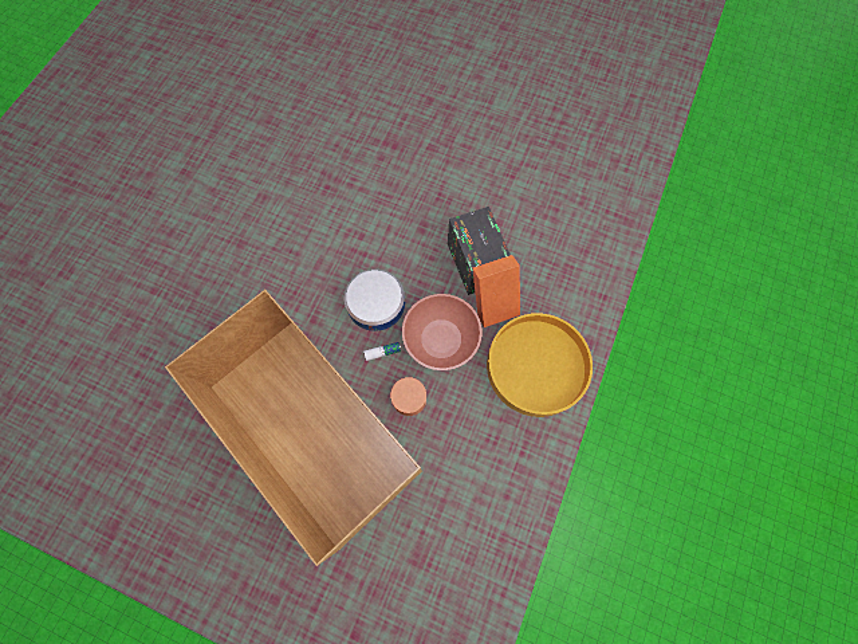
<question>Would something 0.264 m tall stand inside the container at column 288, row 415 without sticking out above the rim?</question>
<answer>No.</answer>
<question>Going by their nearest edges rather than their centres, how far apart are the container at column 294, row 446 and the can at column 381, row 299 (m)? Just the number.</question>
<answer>0.065</answer>
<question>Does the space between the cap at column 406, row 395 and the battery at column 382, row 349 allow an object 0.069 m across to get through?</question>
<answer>No.</answer>
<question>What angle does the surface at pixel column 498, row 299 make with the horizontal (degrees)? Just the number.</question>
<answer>64</answer>
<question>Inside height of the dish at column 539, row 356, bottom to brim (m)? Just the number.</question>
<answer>0.025</answer>
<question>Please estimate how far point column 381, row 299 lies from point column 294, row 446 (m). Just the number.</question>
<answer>0.229</answer>
